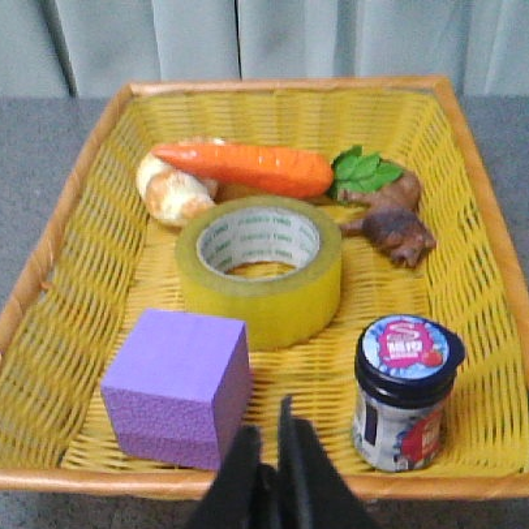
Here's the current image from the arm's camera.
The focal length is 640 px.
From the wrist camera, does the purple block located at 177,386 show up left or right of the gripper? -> Left
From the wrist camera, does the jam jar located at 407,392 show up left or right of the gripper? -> Right
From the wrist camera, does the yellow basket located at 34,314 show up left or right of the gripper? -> Left
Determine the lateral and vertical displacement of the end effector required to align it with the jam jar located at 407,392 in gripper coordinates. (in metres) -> Right by 0.061 metres; down by 0.072 metres
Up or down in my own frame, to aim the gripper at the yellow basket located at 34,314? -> Down
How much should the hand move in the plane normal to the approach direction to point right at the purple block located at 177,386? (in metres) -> Left by 0.046 metres; down by 0.080 metres
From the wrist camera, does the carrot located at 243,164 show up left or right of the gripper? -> Left
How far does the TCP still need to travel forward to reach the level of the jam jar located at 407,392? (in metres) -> 0.160 metres
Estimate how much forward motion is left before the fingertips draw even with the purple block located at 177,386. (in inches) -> 7.1 inches
